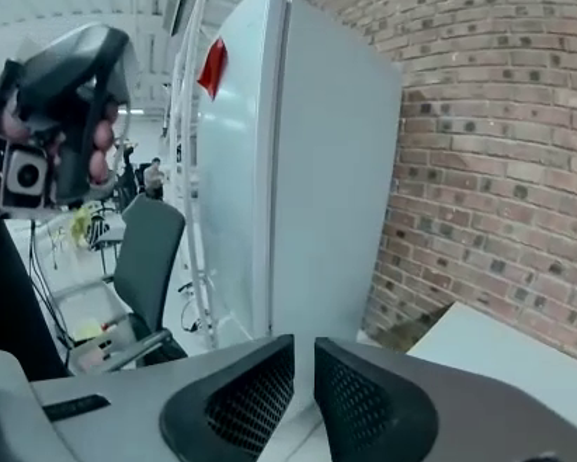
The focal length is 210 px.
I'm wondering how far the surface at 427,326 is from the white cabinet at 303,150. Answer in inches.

30.4 inches

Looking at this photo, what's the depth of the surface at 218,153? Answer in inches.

20.2 inches

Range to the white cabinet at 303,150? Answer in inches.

17.0 inches

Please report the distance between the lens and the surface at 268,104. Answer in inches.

13.8 inches

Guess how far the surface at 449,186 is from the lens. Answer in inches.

22.2 inches

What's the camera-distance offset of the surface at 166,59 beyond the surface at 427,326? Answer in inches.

61.8 inches

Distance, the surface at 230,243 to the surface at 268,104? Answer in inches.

13.0 inches

